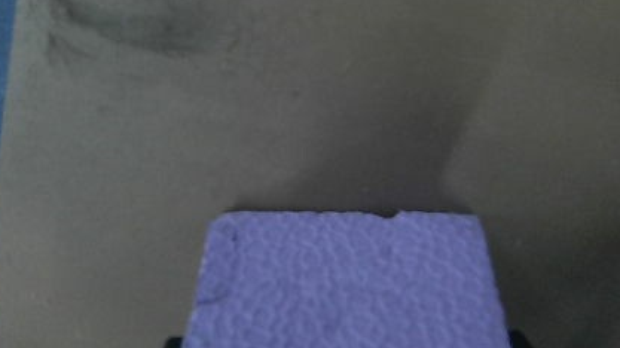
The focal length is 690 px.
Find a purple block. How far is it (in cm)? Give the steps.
Location: (348, 338)
Edge pixels: (185, 340), (507, 340)
Apparent size = 507 - 185 = 322 px
Physical size ≈ 5.6 cm
Distance from the camera = focal length × physical size / apparent size = 690 × 5.6 / 322 = 12.0 cm
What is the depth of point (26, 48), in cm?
14.5
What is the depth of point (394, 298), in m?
0.127
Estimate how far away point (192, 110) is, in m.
0.148
